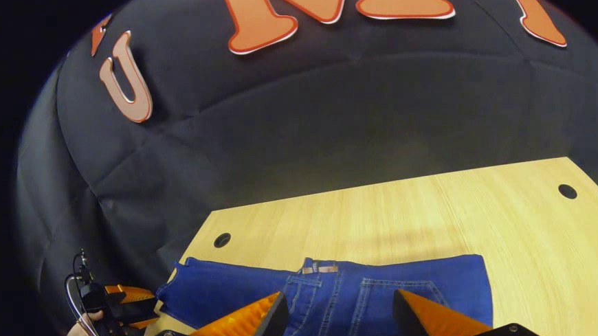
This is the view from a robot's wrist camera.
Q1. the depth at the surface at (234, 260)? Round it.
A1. ~47 cm

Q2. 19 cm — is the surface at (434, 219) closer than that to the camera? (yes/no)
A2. no

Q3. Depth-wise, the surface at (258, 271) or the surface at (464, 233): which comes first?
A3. the surface at (464, 233)

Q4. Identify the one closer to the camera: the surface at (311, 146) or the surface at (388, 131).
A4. the surface at (388, 131)

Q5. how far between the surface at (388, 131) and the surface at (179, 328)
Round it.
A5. ~64 cm

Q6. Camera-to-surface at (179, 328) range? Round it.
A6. ~30 cm

